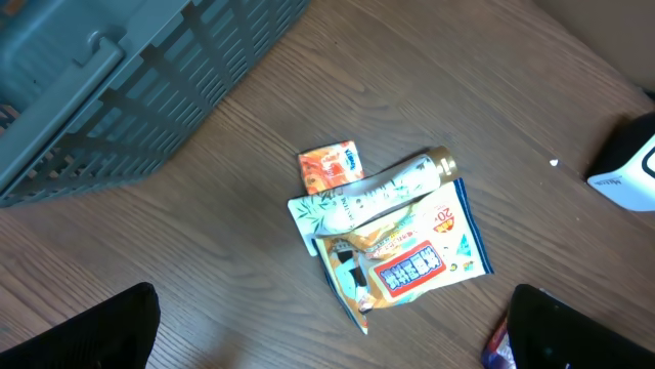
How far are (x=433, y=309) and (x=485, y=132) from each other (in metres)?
0.255

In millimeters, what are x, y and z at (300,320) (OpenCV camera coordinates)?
(-38, 177, 437)

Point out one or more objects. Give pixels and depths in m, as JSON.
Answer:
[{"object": "basket", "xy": [103, 83], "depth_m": 0.192}]

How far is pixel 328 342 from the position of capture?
1.442 ft

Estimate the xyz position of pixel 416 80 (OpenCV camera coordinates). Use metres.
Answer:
(0.120, -0.145, 0.459)

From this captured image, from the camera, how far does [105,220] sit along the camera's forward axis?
16.45 inches

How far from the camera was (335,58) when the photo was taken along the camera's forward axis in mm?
449

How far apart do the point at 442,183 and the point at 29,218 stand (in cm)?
51.9

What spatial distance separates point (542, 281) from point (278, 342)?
37.7 centimetres

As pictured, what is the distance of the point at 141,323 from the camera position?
82 mm

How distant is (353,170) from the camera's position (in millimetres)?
418

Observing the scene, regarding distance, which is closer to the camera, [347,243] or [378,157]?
[347,243]

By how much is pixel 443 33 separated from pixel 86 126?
1.450ft

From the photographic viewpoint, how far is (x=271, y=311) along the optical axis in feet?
1.424

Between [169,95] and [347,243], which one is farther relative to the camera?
[347,243]

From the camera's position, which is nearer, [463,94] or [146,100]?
[146,100]

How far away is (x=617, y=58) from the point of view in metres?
0.474

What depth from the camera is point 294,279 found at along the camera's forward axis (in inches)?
17.22
